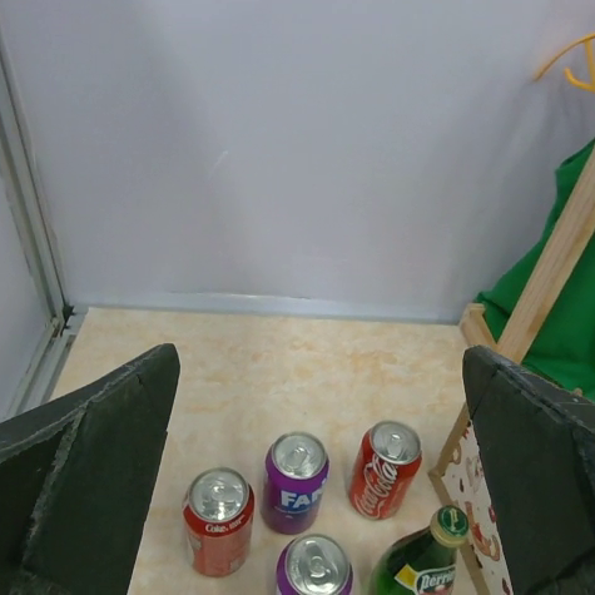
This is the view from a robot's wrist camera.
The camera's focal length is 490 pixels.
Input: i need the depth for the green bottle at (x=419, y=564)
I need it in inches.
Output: Depth: 15.6in.
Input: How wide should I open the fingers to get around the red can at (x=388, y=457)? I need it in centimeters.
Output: My estimate is 5.9cm.
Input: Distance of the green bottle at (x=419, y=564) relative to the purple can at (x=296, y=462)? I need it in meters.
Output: Best guess: 0.141m.
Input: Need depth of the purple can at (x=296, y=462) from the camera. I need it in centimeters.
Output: Estimated at 47.3cm.
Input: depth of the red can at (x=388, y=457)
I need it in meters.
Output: Depth: 0.491m.
